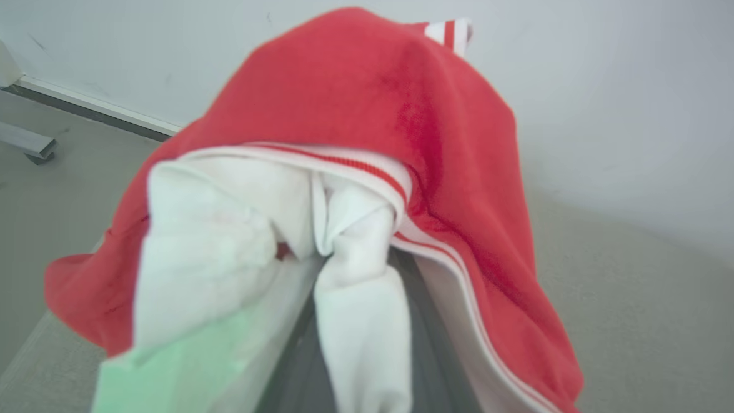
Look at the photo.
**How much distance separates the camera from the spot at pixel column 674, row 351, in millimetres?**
317 millimetres

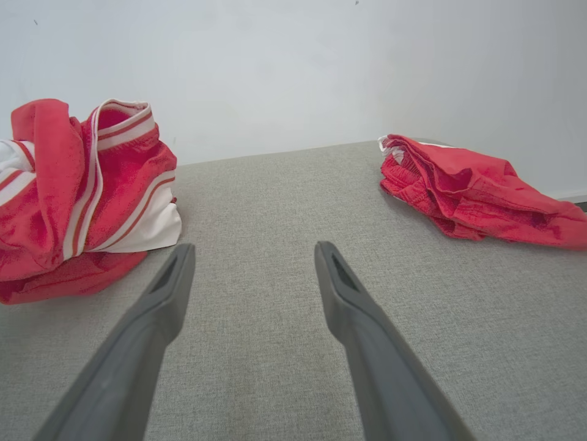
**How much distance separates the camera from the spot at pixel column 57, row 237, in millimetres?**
177 millimetres

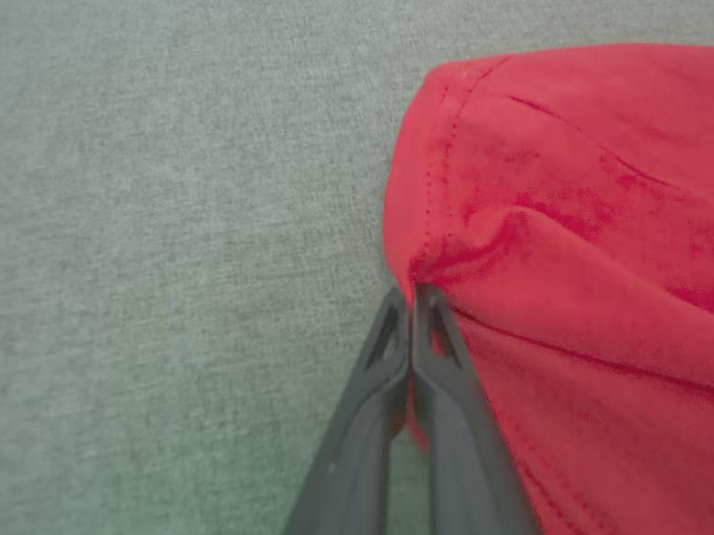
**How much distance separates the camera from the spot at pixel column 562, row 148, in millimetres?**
112 millimetres

